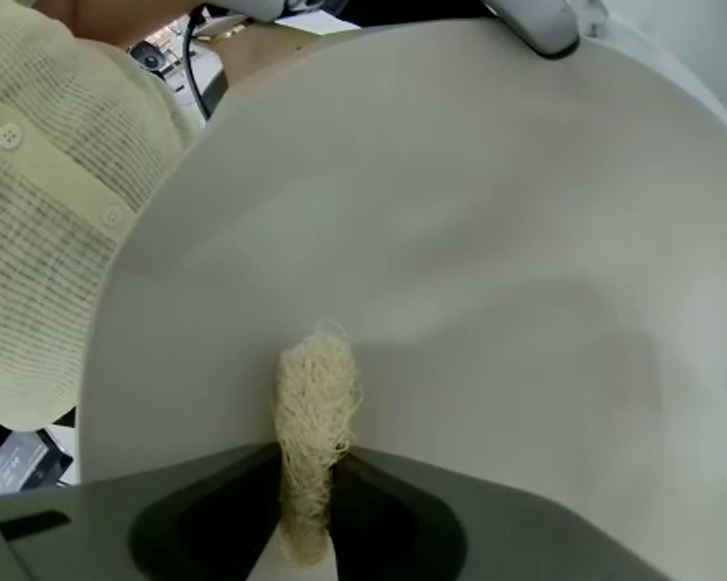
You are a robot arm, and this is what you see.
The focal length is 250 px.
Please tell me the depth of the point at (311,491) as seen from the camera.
Estimated at 0.081 m.
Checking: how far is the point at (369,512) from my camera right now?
0.062 m from the camera.
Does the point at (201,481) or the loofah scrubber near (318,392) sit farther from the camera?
The loofah scrubber near (318,392), it's more distant.
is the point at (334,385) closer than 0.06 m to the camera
nope
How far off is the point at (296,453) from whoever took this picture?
Somewhere near 0.086 m.
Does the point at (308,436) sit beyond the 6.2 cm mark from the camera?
yep
